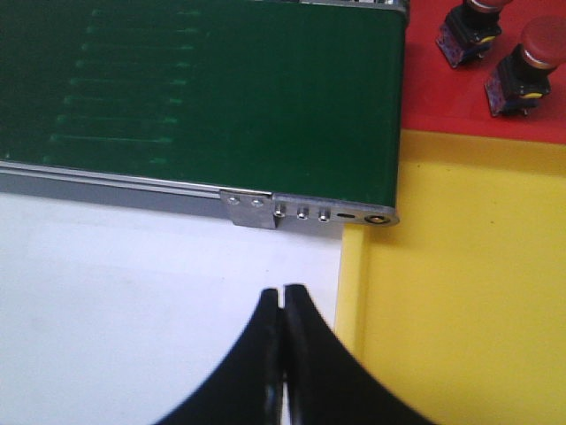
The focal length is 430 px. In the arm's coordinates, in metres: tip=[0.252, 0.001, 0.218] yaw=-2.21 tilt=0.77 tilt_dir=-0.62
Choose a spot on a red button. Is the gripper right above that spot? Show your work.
Red button: at (543, 35)
Where the gripper would land: (296, 364)
Error right in the picture ≈ 0.171 m
Error up in the picture ≈ 0.197 m
Picture right, in the arm's axes = (cos(yaw), sin(yaw)) = (cos(-2.21), sin(-2.21)) = (-0.597, -0.803)
Picture up, in the arm's axes = (-sin(yaw), cos(yaw)) = (0.803, -0.597)
Move = error right × picture right + error up × picture up = 0.171 × (-0.597, -0.803) + 0.197 × (0.803, -0.597) = (0.056, -0.255) m
New position = tip + move = (0.252, 0.001) + (0.056, -0.255) = (0.308, -0.254) m
Length of the move = √(0.056² + (-0.255)²) = 0.261 m
Lined up (within 0.02 m)? 0.261 ≥ 0.02, so no
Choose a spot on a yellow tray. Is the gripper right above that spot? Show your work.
Yellow tray: at (451, 312)
Where the gripper would land: (296, 364)
Error right in the picture ≈ 0.109 m
Error up in the picture ≈ 0.033 m
Picture right, in the arm's axes = (cos(yaw), sin(yaw)) = (cos(-2.21), sin(-2.21)) = (-0.597, -0.803)
Picture up, in the arm's axes = (-sin(yaw), cos(yaw)) = (0.803, -0.597)
Move = error right × picture right + error up × picture up = 0.109 × (-0.597, -0.803) + 0.033 × (0.803, -0.597) = (-0.039, -0.107) m
New position = tip + move = (0.252, 0.001) + (-0.039, -0.107) = (0.213, -0.106) m
Length of the move = √((-0.039)² + (-0.107)²) = 0.114 m
Lined up (within 0.02 m)? 0.114 ≥ 0.02, so no
